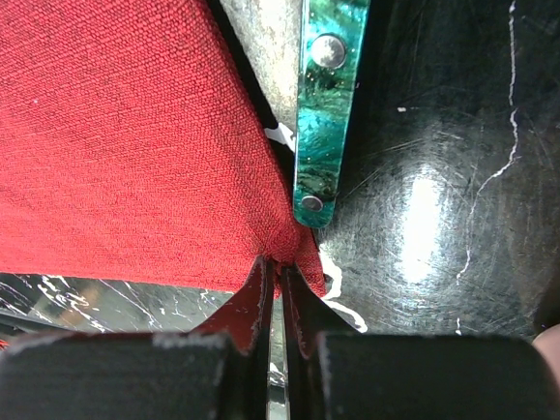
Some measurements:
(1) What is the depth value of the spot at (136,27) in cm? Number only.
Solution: 8.9
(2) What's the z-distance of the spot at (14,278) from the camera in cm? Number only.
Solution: 29.1
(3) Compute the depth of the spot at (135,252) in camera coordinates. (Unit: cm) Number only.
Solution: 17.7
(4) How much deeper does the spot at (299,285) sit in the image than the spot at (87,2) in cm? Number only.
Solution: 2.1
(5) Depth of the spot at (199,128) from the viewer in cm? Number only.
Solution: 10.7
